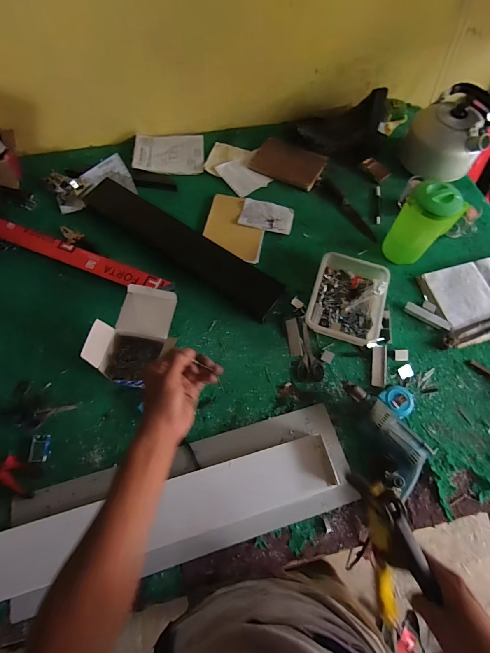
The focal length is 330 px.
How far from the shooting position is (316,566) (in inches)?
28.86

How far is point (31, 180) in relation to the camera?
968 mm

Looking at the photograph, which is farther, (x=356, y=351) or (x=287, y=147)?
(x=287, y=147)

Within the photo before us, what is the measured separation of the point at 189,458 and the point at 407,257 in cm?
72.6

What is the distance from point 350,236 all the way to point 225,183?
40.7cm

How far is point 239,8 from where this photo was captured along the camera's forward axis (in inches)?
37.12

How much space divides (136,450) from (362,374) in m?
0.552

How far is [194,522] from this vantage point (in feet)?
1.875

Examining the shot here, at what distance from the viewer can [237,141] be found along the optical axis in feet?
3.627

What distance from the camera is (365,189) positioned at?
1.004 metres

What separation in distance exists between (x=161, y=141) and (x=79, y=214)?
372 mm

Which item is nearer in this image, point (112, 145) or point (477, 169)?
point (112, 145)

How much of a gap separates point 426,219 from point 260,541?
78.1 centimetres

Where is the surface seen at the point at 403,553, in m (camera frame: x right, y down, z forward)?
(0.188, 0.269, 0.387)

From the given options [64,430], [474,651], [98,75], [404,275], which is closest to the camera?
[474,651]

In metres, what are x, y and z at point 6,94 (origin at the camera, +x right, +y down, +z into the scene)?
(-0.688, -0.669, 0.942)

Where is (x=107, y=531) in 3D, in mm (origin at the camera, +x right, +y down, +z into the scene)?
(-145, 216, 344)

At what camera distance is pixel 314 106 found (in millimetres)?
1082

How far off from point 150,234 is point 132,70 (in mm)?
572

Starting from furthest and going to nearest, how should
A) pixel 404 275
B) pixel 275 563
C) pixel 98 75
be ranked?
pixel 98 75
pixel 404 275
pixel 275 563

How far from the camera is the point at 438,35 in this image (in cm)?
98.6

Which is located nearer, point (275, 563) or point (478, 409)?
point (275, 563)

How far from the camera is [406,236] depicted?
0.810 m
